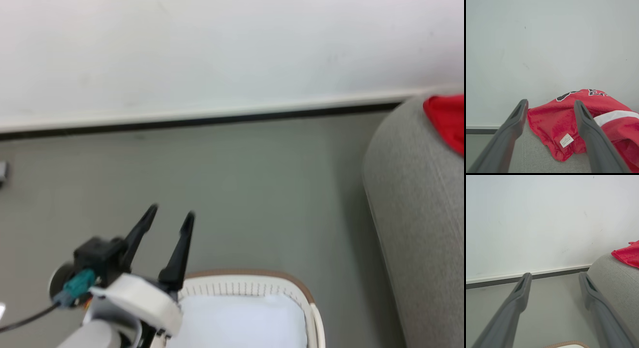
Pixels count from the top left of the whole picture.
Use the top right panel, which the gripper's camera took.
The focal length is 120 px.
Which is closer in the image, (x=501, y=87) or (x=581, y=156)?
(x=581, y=156)

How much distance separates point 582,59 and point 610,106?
414 mm

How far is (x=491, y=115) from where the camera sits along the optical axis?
0.632 meters

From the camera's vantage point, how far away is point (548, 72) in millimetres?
593

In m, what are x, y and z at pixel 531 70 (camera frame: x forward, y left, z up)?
(0.576, 0.101, 0.074)

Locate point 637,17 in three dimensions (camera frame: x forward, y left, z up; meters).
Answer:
(0.555, -0.396, 0.325)

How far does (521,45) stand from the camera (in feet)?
1.720

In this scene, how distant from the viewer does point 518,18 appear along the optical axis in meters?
0.485

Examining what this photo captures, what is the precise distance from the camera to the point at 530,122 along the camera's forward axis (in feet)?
1.099

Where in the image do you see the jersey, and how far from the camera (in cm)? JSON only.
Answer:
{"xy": [567, 120], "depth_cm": 26.6}

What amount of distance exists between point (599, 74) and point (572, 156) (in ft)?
1.659

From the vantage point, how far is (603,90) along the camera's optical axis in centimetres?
69.2

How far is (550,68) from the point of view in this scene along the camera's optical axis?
587 millimetres

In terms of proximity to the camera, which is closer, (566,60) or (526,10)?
(526,10)

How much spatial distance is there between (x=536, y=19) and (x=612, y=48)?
388 mm

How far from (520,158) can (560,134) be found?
0.351ft

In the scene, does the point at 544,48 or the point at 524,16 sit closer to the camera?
the point at 524,16

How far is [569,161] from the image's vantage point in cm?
23.2
